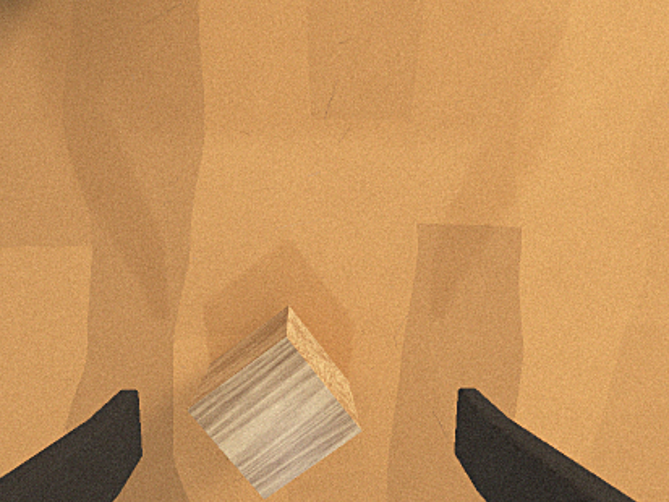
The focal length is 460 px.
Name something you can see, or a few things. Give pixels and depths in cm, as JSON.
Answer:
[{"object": "block", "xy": [276, 404], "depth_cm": 15.5}]

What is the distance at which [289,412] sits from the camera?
0.156 metres

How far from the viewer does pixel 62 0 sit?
0.173 metres

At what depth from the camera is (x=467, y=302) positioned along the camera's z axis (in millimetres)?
201

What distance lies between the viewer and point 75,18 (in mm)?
174

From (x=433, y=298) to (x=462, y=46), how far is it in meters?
0.102

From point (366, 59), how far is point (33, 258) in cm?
15.8

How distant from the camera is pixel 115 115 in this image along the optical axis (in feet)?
0.589

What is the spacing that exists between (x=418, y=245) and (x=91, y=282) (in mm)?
139

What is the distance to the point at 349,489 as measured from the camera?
0.208 m

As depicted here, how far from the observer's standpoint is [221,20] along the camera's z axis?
0.585 ft

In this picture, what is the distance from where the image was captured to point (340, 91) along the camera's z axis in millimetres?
186

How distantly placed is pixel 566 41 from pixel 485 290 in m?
0.103

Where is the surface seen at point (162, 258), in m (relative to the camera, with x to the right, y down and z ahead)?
(-0.072, 0.003, 0.188)

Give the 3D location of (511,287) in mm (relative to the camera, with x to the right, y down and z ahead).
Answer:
(75, 16, 202)
